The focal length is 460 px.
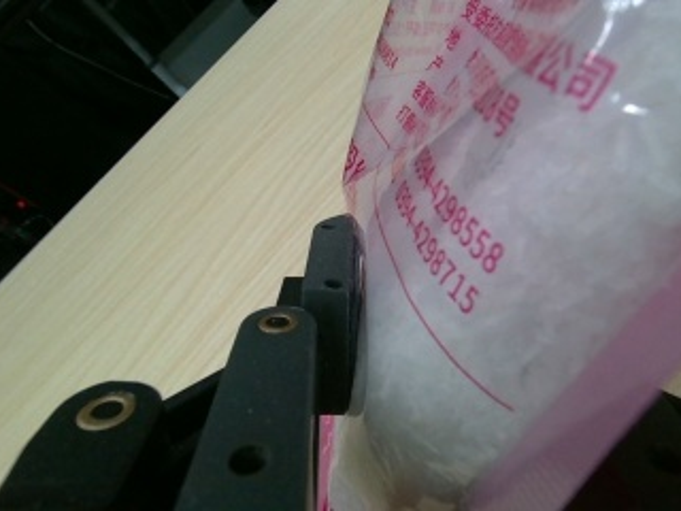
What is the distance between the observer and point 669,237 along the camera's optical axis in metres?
0.04

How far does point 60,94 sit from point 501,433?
1.61 m

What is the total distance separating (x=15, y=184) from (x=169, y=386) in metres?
1.54

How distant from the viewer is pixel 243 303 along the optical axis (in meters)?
0.23

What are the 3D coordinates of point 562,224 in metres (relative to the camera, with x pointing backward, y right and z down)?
(-0.049, 0.024, -0.003)

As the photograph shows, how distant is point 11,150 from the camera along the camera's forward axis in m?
1.38

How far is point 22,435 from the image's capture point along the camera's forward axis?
281 mm

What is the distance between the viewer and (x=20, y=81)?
4.168 ft

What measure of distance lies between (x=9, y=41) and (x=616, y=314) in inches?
60.10

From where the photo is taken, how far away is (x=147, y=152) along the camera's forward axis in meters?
0.41

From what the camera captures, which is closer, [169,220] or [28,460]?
[28,460]

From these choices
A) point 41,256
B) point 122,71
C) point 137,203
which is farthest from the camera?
point 122,71

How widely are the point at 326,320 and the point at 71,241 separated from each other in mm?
388

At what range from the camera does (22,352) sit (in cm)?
33.9

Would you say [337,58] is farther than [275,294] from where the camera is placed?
Yes

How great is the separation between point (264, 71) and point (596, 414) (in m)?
0.37

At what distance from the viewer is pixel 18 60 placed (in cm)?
123.2

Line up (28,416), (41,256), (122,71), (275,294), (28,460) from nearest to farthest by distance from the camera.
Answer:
(28,460), (275,294), (28,416), (41,256), (122,71)

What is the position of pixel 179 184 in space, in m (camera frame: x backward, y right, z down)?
(-0.343, -0.117, -0.052)

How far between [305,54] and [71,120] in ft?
4.42

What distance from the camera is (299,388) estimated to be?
0.204 ft

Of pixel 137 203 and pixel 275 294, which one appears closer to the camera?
pixel 275 294

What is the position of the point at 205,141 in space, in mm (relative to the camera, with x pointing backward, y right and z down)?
(-359, -103, -87)
